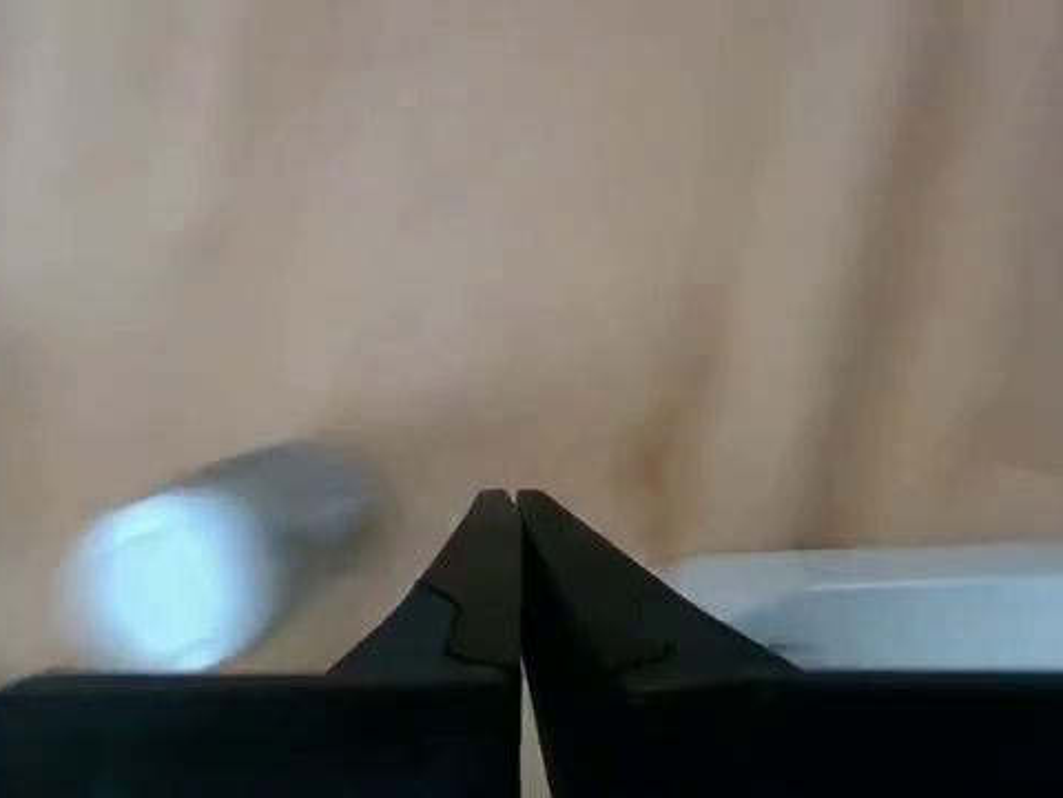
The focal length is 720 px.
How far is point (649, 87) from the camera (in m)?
0.252
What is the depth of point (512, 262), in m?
0.260
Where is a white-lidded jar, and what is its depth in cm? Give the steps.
Pixel: (193, 564)
Edges: (185, 479), (259, 638)
Apparent size = √((259 − 185)² + (638 − 479)²) = 175 px
Actual size ≈ 4.4 cm
Depth = focal length × actual size / apparent size = 720 × 4.4 / 175 = 18.1 cm
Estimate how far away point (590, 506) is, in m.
0.260
